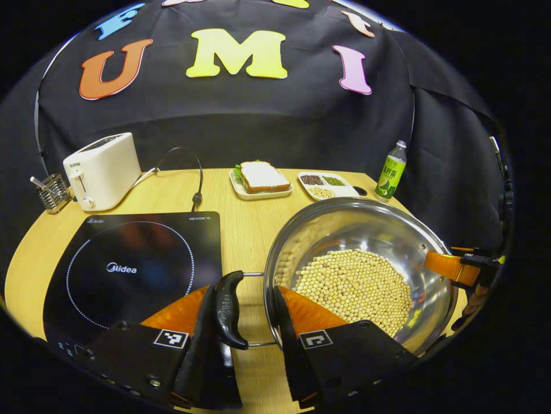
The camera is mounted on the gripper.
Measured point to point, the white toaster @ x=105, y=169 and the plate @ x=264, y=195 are 37 cm apart.
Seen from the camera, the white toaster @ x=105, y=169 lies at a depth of 25 cm.
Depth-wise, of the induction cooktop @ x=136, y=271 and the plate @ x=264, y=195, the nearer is the induction cooktop.
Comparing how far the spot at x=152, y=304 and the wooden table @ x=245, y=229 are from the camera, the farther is the wooden table @ x=245, y=229.
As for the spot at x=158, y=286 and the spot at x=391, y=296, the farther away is the spot at x=391, y=296.
